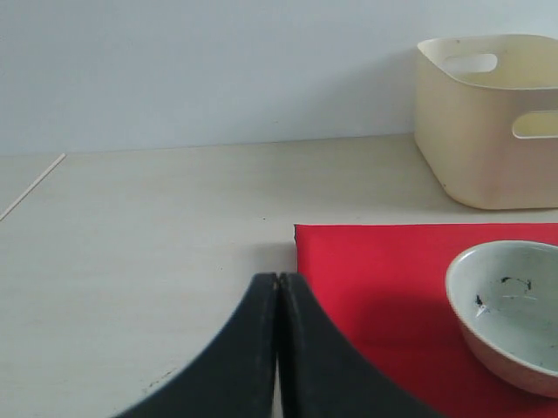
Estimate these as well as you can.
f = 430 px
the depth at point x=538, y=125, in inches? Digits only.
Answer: 22.3
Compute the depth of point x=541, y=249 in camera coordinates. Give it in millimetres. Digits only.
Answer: 330
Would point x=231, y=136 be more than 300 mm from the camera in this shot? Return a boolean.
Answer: True
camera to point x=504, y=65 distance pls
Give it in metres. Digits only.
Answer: 0.630
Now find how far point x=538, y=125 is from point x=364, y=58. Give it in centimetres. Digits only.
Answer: 24.9
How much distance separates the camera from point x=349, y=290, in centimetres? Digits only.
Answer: 38.1
